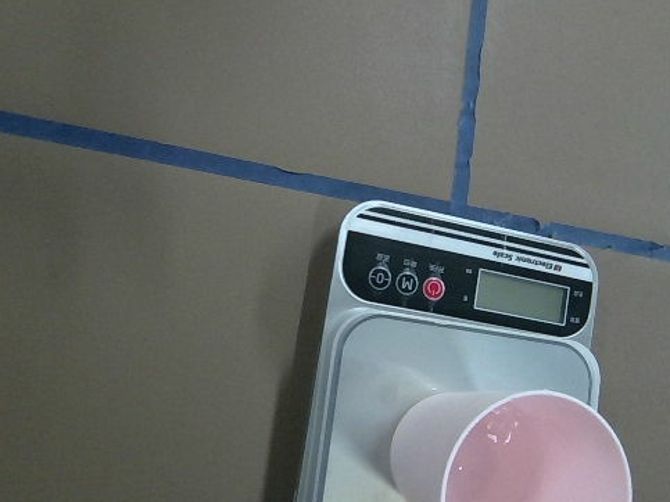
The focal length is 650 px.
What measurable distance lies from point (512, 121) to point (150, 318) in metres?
0.225

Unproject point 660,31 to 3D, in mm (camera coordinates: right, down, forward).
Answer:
(202, -136, 399)

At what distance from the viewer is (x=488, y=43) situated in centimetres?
36.8

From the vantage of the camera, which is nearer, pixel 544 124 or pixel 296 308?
pixel 296 308

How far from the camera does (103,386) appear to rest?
0.302 meters

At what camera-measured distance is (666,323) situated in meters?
0.384

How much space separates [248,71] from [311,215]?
0.262 feet

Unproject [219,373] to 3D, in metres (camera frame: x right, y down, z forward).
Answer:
(-0.056, 0.060, 0.316)

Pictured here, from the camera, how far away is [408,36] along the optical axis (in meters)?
0.356

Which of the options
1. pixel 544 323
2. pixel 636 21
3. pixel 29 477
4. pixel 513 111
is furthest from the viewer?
pixel 636 21

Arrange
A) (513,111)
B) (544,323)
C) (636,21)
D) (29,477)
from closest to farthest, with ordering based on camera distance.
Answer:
1. (29,477)
2. (544,323)
3. (513,111)
4. (636,21)

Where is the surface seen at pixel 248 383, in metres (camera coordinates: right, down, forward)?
(-0.043, 0.066, 0.319)

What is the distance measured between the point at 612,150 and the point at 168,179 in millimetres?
256

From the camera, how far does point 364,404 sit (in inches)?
11.98

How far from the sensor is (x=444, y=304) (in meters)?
0.330

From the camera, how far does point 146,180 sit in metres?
0.315

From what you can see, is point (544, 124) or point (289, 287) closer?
point (289, 287)

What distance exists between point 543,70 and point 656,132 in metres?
0.084

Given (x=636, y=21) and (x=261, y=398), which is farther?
(x=636, y=21)

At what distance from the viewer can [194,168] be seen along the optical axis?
1.054 ft

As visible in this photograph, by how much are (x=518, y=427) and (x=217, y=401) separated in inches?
5.61

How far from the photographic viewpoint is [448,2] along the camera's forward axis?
0.364 metres

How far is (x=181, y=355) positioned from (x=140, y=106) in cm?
12.3
